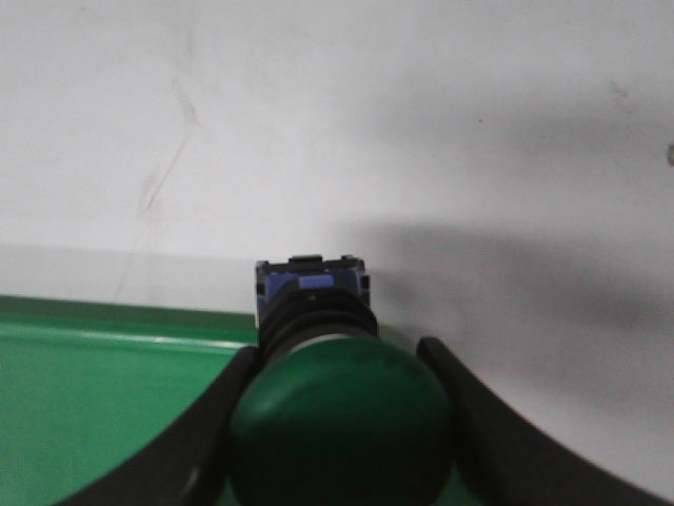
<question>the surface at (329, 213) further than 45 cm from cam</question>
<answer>No.</answer>
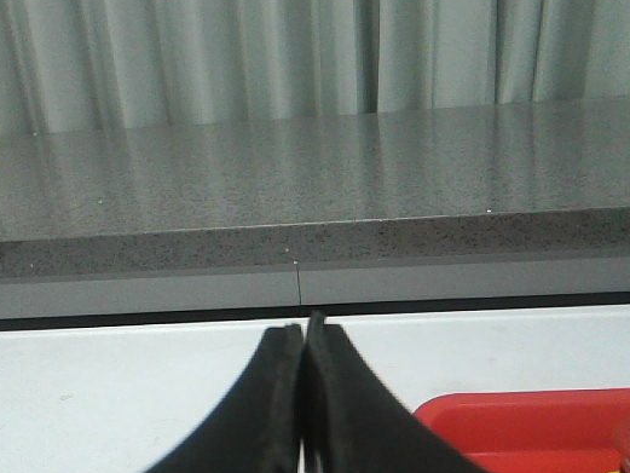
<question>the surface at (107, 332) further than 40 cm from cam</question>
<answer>Yes.</answer>
